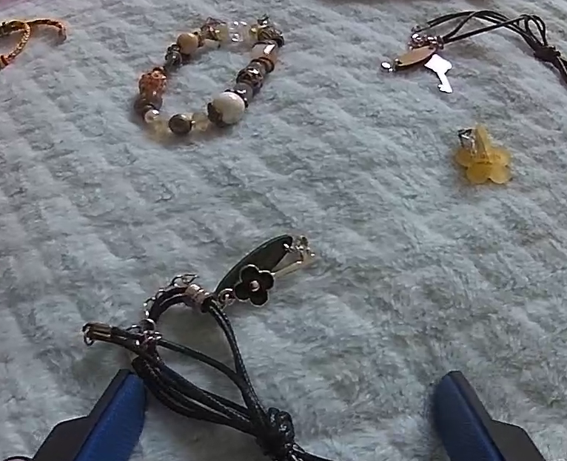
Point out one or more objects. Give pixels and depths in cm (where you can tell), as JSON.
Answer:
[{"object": "yellow flower charm", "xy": [485, 157], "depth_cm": 14.9}, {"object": "black cord necklace", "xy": [257, 419]}, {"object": "chunky bead bracelet", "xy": [206, 79]}, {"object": "black flower charm", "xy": [255, 284], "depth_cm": 12.4}]

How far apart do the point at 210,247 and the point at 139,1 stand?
16.7 centimetres

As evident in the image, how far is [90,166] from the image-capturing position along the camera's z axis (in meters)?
0.15

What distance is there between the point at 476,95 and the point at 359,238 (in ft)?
0.30

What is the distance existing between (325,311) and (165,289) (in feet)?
0.15

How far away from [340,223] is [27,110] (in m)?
0.14

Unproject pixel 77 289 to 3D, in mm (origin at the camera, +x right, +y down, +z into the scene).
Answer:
(-61, 17, 125)

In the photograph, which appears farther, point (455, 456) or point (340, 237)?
point (340, 237)

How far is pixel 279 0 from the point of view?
212 millimetres

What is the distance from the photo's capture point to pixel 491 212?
0.14 meters

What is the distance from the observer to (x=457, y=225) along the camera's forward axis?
13.6 centimetres

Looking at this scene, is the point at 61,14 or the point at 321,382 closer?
the point at 321,382

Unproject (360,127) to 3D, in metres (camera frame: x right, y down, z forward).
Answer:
(0.027, -0.037, 0.159)

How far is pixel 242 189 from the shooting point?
0.14 m

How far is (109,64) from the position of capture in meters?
0.19

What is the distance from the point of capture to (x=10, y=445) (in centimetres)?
9.9

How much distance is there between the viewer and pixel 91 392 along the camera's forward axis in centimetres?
10.9
